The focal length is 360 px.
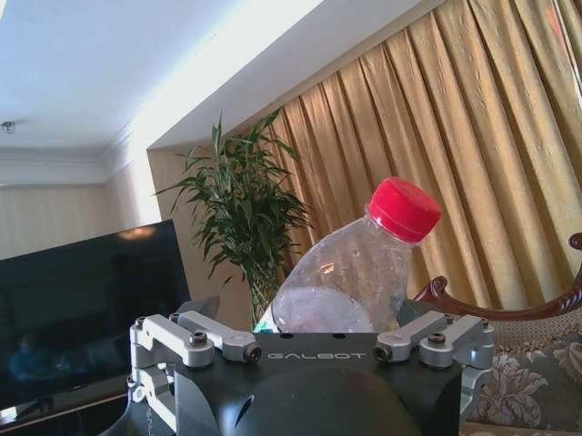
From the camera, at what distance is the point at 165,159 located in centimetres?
286.1

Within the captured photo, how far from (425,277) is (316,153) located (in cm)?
117.4

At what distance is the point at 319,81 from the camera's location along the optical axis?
260.2cm

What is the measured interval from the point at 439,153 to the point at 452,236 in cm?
50.0

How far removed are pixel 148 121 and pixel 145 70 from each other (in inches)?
20.41

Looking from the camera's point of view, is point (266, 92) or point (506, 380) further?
point (266, 92)

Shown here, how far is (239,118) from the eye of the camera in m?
2.71

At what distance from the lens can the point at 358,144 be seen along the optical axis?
2.45 meters

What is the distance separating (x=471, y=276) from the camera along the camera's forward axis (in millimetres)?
2052

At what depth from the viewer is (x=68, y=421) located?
1895 mm

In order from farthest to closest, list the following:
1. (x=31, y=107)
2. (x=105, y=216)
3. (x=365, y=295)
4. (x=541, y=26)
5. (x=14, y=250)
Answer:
1. (x=105, y=216)
2. (x=14, y=250)
3. (x=31, y=107)
4. (x=541, y=26)
5. (x=365, y=295)

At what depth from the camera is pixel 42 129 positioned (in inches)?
101.48

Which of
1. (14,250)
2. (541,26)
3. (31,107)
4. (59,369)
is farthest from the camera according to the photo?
(14,250)

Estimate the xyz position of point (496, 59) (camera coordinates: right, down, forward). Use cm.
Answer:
(111.1, -85.7, 187.9)

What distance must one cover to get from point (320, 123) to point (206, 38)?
0.97m

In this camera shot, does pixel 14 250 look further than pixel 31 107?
Yes

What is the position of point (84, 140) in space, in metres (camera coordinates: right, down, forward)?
(-1.681, -0.660, 2.919)

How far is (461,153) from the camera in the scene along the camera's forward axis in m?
2.03

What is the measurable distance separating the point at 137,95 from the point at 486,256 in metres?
2.49

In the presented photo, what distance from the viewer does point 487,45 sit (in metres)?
1.90

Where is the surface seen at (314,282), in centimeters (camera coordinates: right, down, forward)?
(2.0, 4.7, 26.6)

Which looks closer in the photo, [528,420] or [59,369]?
[528,420]

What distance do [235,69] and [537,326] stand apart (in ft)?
6.28
